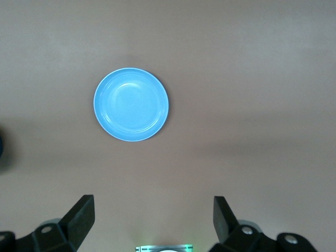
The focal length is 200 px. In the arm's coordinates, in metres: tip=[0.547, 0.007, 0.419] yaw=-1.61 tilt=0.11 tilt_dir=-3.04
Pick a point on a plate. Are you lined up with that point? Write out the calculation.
Plate: pixel (131, 111)
Going straight down, the gripper lands at: (161, 115)
Gap right in the picture ~ -0.084 m
Gap up in the picture ~ 0.012 m
Picture right, in the arm's axes = (cos(yaw), sin(yaw)) = (cos(-1.61), sin(-1.61)) = (-0.039, -0.999)
Picture up, in the arm's axes = (-sin(yaw), cos(yaw)) = (0.999, -0.039)
Move = gap right * picture right + gap up * picture up = -0.084 * (-0.039, -0.999) + 0.012 * (0.999, -0.039) = (0.015, 0.083) m
Goal = tip + move = (0.547, 0.007) + (0.015, 0.083) = (0.562, 0.090) m
Length of the move = sqrt(0.015**2 + 0.083**2) = 0.084 m
Lined up (within 0.02 m)? 0.084 >= 0.02, so no
